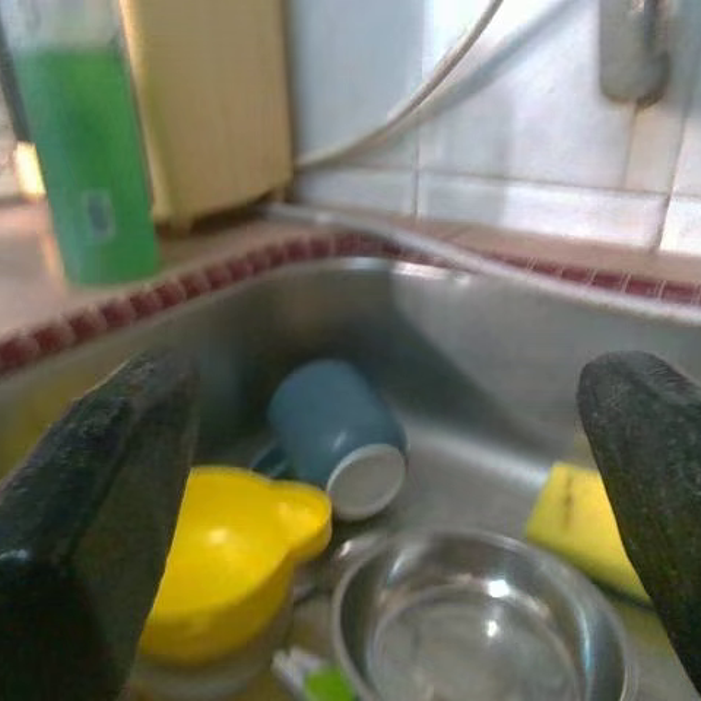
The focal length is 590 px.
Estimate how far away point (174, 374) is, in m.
0.090
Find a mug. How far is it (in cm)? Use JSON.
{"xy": [333, 431], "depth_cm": 38.2}
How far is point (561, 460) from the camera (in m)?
0.405
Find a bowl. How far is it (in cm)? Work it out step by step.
Pixel: (479, 628)
Edge pixels: (332, 614), (615, 614)
Apparent size = 615 - 332 = 283 px
Real size ~ 14.6 cm
Depth = focal length * real size / apparent size = 590 * 14.6 / 283 = 30.4 cm
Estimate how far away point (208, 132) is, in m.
0.442
